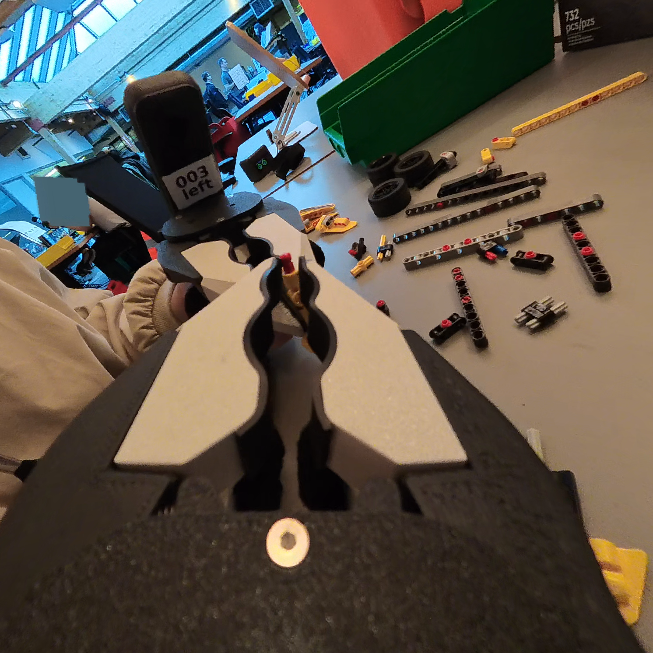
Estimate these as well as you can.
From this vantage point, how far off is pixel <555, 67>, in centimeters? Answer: about 44.0 centimeters
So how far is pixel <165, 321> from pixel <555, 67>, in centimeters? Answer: about 55.0 centimeters
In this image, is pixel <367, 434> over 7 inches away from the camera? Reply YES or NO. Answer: NO
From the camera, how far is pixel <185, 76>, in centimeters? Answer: about 18.9 centimeters
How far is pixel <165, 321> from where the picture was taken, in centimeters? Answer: about 31.4 centimeters
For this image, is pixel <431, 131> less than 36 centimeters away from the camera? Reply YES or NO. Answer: NO
